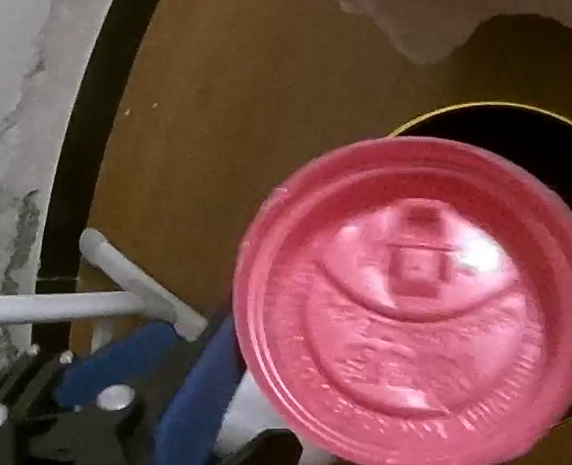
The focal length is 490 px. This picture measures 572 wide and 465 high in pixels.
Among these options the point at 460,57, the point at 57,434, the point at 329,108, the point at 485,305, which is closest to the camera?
the point at 57,434

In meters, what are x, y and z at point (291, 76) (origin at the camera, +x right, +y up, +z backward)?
(0.003, 0.227, -0.692)

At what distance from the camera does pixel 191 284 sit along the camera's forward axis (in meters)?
0.80

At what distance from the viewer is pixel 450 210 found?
0.10 m

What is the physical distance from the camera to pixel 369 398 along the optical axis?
0.10 meters

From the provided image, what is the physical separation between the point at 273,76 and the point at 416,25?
408 millimetres

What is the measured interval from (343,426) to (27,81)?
0.90m

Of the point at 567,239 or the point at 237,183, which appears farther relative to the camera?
the point at 237,183

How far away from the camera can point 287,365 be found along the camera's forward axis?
0.10 m

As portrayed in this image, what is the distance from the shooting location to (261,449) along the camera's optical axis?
12.1cm

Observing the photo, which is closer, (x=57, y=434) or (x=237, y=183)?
(x=57, y=434)

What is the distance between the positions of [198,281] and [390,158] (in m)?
0.71

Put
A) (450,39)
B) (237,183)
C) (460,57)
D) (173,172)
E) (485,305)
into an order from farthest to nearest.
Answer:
(173,172), (237,183), (460,57), (450,39), (485,305)

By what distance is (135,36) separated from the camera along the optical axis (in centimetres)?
90.5

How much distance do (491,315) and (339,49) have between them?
2.025ft

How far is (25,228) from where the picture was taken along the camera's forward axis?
2.925ft

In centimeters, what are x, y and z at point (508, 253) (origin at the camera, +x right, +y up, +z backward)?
(4.7, -0.5, -9.7)

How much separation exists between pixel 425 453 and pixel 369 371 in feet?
0.07

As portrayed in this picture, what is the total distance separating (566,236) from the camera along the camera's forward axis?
9.3cm

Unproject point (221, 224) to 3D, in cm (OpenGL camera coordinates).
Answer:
(-10.2, 1.1, -75.9)

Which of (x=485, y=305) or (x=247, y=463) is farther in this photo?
(x=247, y=463)

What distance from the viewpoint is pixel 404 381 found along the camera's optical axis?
9.7cm
